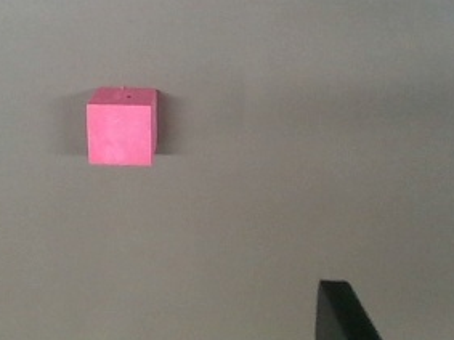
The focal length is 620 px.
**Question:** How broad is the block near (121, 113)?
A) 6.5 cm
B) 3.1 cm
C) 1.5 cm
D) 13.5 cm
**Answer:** A)

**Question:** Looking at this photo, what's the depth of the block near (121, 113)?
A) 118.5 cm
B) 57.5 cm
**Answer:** B)

